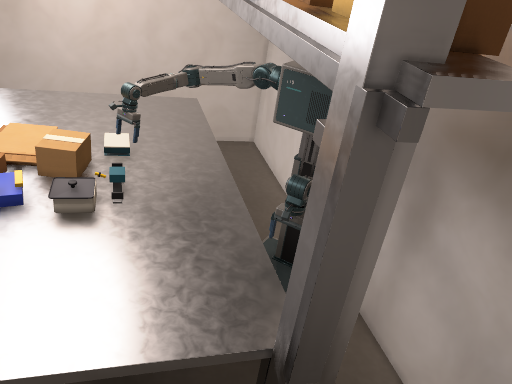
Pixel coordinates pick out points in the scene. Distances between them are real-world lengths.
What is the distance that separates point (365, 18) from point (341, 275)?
591mm

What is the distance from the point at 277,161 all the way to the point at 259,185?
0.30 metres

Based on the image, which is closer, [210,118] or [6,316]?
[6,316]

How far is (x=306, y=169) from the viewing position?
2273 mm

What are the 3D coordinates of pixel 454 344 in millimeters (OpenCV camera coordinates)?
(855, 657, 1927)

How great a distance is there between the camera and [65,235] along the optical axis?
1732 mm

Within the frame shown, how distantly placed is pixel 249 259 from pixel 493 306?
0.96 meters

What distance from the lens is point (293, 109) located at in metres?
1.96

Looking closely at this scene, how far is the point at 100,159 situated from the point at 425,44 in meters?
1.84

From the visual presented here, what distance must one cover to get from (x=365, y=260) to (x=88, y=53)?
3520 millimetres

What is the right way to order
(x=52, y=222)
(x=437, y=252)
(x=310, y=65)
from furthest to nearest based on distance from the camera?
1. (x=437, y=252)
2. (x=52, y=222)
3. (x=310, y=65)

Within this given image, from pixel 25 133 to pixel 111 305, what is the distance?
4.454 ft

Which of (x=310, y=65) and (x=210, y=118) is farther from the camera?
(x=210, y=118)

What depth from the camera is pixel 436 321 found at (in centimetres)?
203.5

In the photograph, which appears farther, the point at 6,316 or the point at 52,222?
the point at 52,222

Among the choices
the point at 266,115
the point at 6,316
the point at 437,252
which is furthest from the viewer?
the point at 266,115

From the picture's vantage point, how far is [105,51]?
3900mm

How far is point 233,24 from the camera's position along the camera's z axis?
160.10 inches

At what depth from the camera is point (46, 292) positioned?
1463 mm

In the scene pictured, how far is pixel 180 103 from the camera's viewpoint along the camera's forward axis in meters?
3.22

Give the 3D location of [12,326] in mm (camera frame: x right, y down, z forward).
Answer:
(-722, 399, 1327)

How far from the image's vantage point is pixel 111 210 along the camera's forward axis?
6.312 feet

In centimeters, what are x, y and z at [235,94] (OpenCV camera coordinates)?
(-20.2, -96.1, 441.2)
